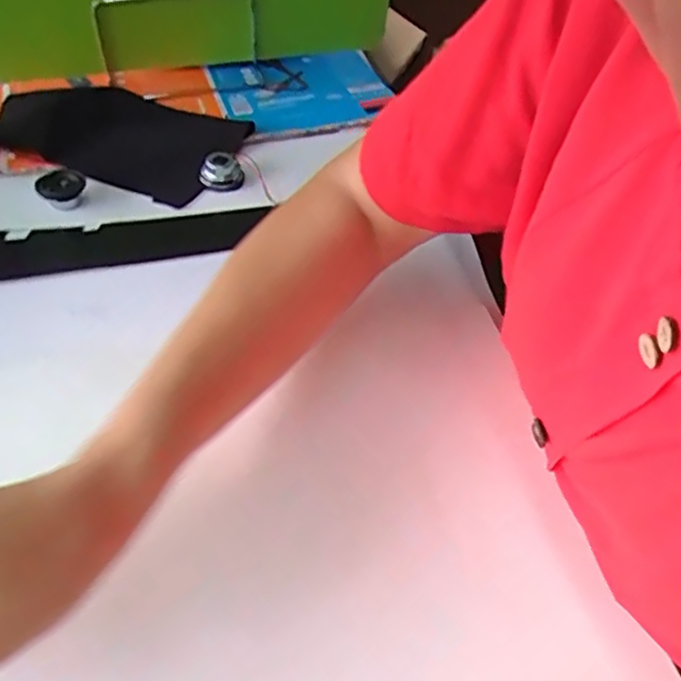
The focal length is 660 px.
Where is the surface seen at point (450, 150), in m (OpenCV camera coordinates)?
(0.053, -0.092, 0.318)

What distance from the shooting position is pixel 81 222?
1.631ft

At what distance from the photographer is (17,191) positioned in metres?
0.52

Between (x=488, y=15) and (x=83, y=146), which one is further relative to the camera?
(x=83, y=146)

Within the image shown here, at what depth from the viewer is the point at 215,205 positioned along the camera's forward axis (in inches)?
20.38

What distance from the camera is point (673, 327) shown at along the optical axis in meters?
0.22

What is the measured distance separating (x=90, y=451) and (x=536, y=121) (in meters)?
0.24

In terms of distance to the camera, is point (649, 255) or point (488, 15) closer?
point (649, 255)

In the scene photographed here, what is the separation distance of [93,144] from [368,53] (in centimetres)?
32.3

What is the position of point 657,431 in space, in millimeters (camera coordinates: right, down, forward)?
(111, 32, 232)

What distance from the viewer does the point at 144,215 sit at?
0.51 meters

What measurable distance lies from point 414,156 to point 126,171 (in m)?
0.34

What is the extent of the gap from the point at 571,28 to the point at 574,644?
26.6 centimetres

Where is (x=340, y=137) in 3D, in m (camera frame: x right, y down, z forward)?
(0.000, -0.180, 0.585)

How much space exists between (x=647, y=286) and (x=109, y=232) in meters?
0.39

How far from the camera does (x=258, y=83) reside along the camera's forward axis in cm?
67.2

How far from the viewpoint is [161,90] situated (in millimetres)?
649

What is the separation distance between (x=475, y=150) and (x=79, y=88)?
0.46 metres

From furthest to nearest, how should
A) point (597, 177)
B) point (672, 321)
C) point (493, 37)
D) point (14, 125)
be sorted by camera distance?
point (14, 125) > point (493, 37) > point (597, 177) > point (672, 321)

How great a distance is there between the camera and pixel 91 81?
0.64 m

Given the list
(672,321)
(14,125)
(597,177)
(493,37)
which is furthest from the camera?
(14,125)

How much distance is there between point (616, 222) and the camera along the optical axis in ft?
0.83

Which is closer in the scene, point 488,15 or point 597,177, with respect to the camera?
point 597,177
